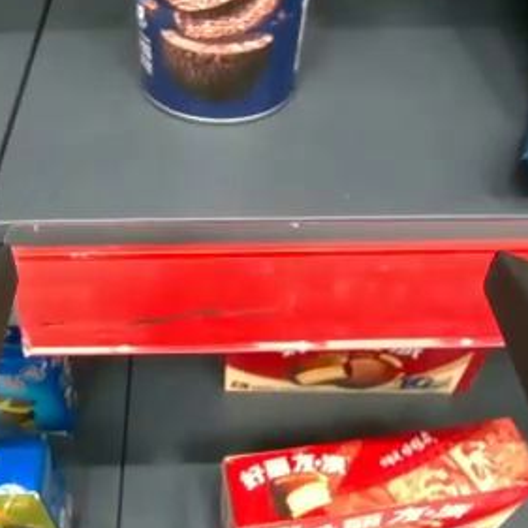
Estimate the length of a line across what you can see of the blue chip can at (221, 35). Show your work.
True size ≈ 6.1 cm
Edge pixels: (139, 35), (301, 35)
Size in pixels = 301 − 139 = 162 px
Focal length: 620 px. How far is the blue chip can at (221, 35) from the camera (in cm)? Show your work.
Distance from the camera = focal length × true size / size in pixels = 620 × 6.1 / 162 = 23.3 cm
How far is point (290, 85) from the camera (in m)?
0.246
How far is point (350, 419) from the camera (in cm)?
61.4
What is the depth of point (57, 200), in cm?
21.5
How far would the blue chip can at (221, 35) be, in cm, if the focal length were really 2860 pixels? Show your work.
Distance from the camera = focal length × true size / size in pixels = 2860 × 6.1 / 162 = 107.7 cm
